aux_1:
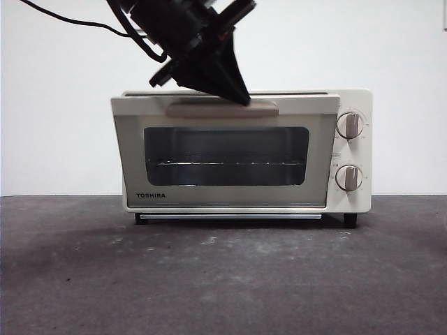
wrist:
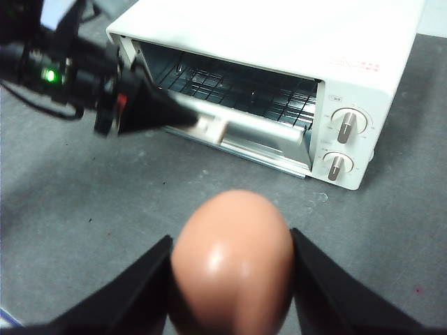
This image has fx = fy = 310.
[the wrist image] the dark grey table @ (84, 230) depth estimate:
0.473 m.
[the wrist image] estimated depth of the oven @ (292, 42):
0.348 m.
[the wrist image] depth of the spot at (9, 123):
0.640 m.
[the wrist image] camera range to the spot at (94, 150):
0.568 m.
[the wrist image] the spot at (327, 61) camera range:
0.323 m.
